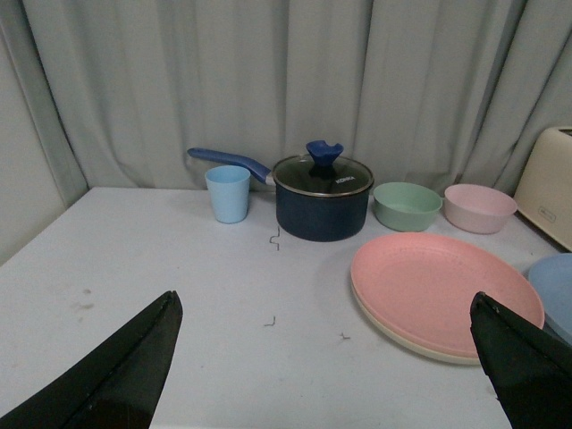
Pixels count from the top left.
(1) Can you tell me the distance from the gripper's fingers to the pink plate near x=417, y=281?
(A) 74.4 cm
(B) 24.9 cm
(C) 43.1 cm
(D) 128.7 cm
Solution: (C) 43.1 cm
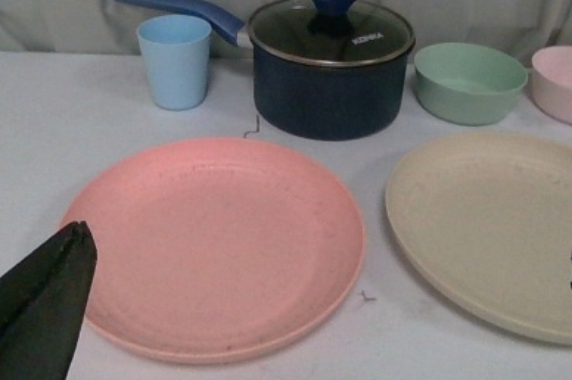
(2) Can you tell me the distance from the gripper's fingers to the pink plate near x=230, y=239?
(A) 78.6 cm
(B) 36.8 cm
(C) 8.0 cm
(D) 17.2 cm
Solution: (B) 36.8 cm
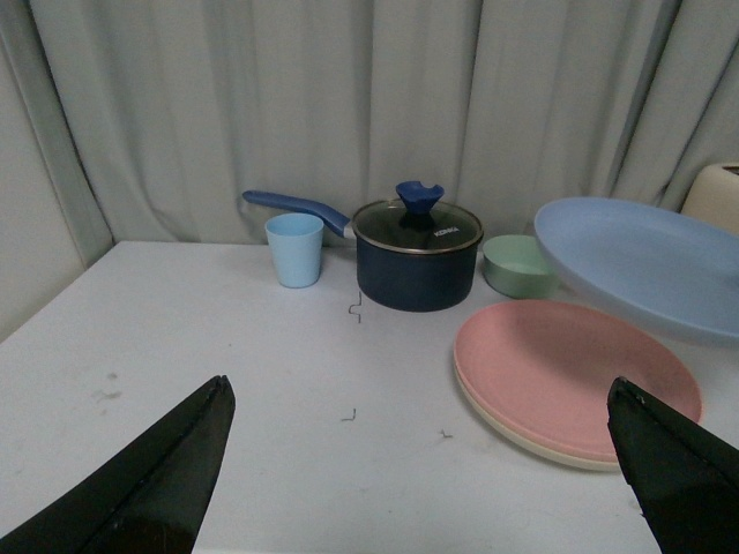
(3) Can you tell me the distance from the gripper's fingers to the blue plate near x=658, y=268?
(A) 87.3 cm
(B) 44.3 cm
(C) 22.5 cm
Solution: (B) 44.3 cm
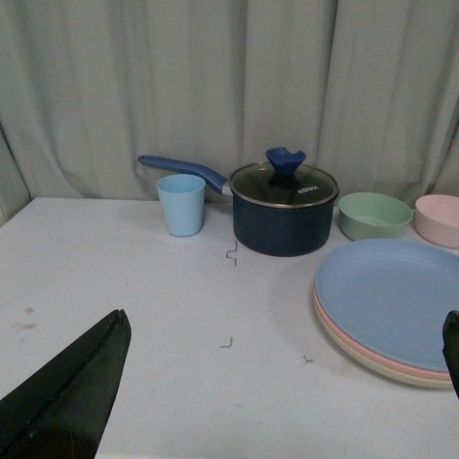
(4) Can you tell me the distance from the gripper's fingers to the blue plate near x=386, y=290?
(A) 155.8 cm
(B) 43.9 cm
(C) 67.0 cm
(D) 102.2 cm
Solution: (B) 43.9 cm
